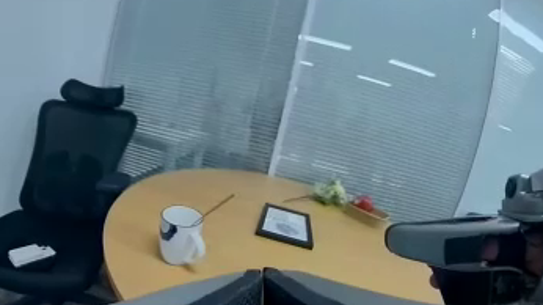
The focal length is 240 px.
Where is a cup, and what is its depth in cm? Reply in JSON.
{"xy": [181, 246], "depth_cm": 38.7}
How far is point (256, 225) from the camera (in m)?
0.63
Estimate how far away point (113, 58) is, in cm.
118.4
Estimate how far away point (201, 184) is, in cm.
81.8
